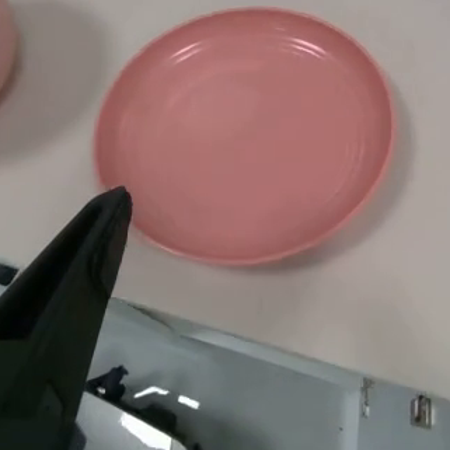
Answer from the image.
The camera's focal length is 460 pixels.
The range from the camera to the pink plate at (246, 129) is 29 centimeters.
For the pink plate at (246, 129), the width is 17 centimeters.
